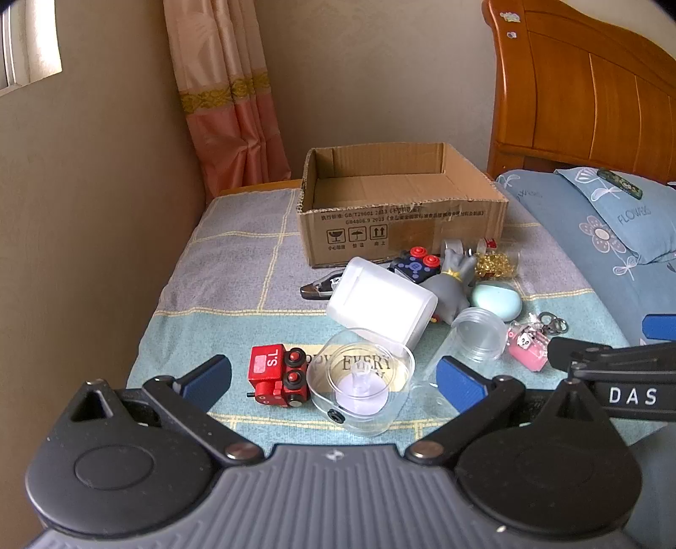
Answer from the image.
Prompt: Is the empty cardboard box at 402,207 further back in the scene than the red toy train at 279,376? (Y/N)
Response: Y

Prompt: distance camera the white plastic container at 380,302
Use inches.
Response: 10.5 in

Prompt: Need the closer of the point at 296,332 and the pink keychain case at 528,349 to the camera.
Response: the pink keychain case at 528,349

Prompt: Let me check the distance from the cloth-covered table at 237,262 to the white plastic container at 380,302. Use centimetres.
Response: 22.1 cm

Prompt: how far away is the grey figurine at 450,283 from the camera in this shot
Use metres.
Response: 0.285 m

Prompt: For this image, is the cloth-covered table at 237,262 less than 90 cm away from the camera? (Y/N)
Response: Y

